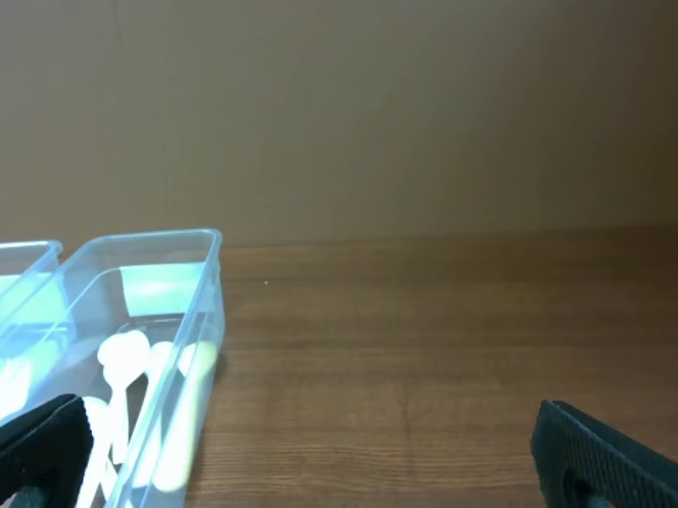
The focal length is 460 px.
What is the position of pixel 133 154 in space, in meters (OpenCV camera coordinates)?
(-0.265, -0.128, 0.572)

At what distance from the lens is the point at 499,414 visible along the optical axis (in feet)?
1.131

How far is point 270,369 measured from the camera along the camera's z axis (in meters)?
0.396

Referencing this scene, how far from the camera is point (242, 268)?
1.865ft

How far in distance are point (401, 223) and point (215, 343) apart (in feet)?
1.055

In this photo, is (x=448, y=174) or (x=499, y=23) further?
(x=448, y=174)

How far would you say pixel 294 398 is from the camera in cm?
36.3

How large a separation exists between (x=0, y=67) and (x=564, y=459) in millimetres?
672

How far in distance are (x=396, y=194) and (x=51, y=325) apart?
1.379 feet

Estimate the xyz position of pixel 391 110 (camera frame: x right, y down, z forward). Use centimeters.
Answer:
(6.3, -17.4, 56.0)

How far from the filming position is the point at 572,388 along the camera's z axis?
368 mm

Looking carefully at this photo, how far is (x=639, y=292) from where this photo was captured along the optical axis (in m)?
0.494

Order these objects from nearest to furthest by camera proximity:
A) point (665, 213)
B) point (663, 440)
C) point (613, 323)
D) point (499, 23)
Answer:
1. point (663, 440)
2. point (613, 323)
3. point (499, 23)
4. point (665, 213)

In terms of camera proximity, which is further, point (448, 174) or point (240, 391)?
point (448, 174)

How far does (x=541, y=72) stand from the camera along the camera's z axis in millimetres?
548

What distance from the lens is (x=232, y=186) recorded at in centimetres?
59.6

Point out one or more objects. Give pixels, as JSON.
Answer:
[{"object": "spoon container", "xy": [195, 339]}]

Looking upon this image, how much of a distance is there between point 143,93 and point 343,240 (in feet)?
1.036
